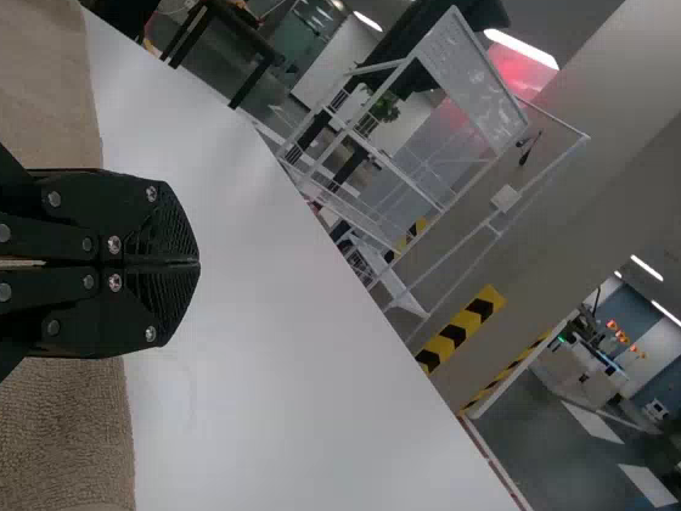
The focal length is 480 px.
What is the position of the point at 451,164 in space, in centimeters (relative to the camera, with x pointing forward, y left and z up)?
(259.6, -60.6, 49.5)

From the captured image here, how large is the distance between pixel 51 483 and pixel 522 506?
300.4 cm

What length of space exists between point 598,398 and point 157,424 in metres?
8.63

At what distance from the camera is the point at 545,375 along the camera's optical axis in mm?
6408

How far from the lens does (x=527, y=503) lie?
270.5 centimetres

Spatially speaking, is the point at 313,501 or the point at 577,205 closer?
the point at 313,501

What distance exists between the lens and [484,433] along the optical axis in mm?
3137

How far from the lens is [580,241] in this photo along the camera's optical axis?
2315mm

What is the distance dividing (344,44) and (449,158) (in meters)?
5.92

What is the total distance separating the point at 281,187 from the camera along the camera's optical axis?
34.41 inches

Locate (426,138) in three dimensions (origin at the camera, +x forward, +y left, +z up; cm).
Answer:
(283.5, -50.9, 69.8)

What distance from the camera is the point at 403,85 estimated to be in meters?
2.23

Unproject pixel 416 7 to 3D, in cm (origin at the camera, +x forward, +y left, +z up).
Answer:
(222.5, -35.5, 115.9)

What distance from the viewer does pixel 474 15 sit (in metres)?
2.29

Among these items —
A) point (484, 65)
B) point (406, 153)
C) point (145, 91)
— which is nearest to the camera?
point (145, 91)

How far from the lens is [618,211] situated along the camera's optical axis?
229.1cm

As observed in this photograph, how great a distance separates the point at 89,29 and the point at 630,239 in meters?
2.65

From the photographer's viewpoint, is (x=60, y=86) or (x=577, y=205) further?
(x=577, y=205)

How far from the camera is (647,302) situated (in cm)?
822.8

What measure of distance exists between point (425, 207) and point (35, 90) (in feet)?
8.00

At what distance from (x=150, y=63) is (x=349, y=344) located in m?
0.71

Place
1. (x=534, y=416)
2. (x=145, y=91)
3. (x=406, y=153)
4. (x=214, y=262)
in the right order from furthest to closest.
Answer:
(x=534, y=416)
(x=406, y=153)
(x=145, y=91)
(x=214, y=262)
